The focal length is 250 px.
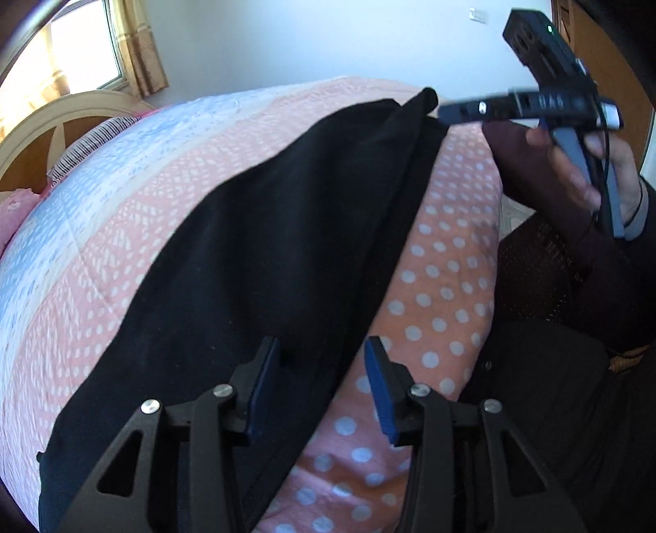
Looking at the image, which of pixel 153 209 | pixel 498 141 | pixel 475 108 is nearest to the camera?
pixel 475 108

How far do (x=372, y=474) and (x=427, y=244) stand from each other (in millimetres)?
159

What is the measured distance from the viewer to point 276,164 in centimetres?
20.5

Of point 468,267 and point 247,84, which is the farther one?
point 247,84

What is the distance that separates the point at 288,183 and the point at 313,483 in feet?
0.661

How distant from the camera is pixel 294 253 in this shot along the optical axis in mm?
150

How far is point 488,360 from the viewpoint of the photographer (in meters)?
0.179

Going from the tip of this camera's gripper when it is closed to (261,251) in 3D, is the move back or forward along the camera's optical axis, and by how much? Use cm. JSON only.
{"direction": "forward", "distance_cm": 2.7}

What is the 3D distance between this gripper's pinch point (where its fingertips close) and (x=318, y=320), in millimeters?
14

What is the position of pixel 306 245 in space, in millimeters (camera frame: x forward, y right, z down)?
(151, -9, -20)

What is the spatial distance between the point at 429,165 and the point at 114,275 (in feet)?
1.154

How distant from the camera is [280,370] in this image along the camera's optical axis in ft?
0.398

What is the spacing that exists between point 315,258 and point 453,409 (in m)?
0.109

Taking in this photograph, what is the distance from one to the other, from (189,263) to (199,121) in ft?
1.798

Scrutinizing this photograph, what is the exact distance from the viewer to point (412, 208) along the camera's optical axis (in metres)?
0.194

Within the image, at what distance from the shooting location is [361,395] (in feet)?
0.395

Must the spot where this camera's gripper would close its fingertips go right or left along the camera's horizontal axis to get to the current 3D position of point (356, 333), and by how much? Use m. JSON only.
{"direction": "right", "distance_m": 0.020}

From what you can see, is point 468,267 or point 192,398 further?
point 468,267

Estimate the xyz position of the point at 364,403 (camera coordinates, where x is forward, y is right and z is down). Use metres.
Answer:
(0.118, 0.023, 0.064)

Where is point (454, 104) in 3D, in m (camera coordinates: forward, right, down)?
(0.139, 0.104, -0.136)

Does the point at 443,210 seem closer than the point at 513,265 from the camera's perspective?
Yes

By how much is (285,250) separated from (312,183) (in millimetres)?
61

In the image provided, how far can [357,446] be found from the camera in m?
0.105

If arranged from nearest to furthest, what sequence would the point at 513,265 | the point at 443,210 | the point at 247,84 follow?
1. the point at 443,210
2. the point at 513,265
3. the point at 247,84

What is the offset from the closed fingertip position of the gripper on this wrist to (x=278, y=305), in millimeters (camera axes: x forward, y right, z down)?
(7, -23, -21)

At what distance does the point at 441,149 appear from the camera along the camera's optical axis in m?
0.266

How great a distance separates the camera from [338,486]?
3.70 inches
